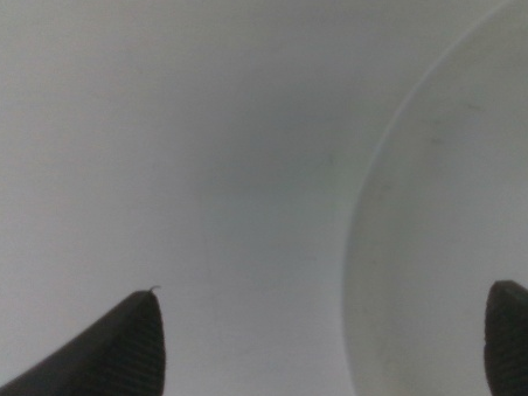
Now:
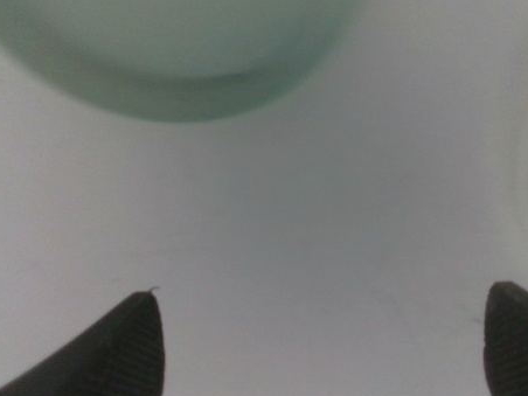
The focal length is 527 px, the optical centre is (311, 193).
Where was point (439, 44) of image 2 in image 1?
out of view
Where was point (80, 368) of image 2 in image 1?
on the gripper
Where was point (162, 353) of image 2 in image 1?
on the gripper
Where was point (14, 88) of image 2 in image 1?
out of view
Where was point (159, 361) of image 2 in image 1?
on the gripper
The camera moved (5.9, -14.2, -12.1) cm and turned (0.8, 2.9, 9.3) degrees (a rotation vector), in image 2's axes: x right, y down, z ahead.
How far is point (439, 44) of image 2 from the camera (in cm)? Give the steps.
In image 1: out of view, so can't triangulate
Estimated depth ~ 26.2 cm
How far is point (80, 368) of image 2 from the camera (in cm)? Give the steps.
In image 1: it moves with the camera, so can't triangulate
Estimated depth ~ 8.3 cm
